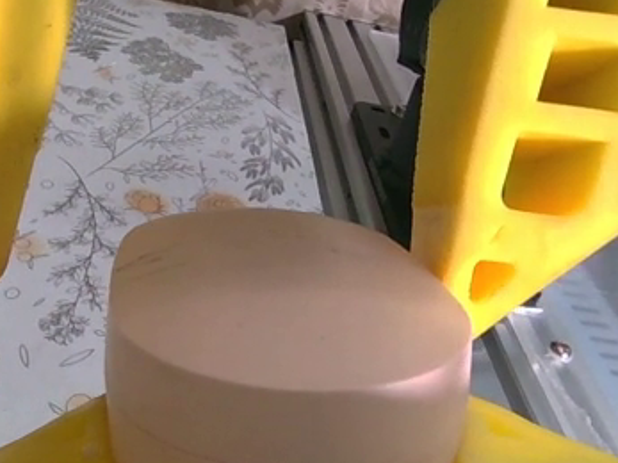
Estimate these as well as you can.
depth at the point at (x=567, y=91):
8.9 cm
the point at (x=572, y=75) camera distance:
8.7 cm
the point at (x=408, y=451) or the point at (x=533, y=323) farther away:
the point at (x=533, y=323)
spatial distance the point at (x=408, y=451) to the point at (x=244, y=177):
33.1 cm
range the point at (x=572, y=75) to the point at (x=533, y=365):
26.1 cm
